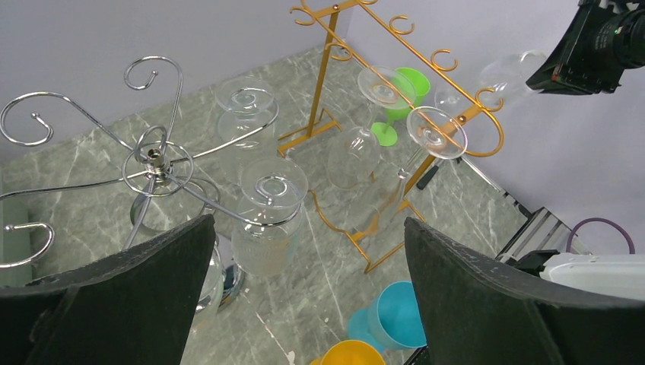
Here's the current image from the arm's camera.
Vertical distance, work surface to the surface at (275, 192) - 33.7 cm
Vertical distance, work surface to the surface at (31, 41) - 19.3 cm
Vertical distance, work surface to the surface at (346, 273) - 0.0 cm
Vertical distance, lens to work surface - 57.5 cm
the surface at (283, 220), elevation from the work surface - 34.0 cm
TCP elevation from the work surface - 44.1 cm
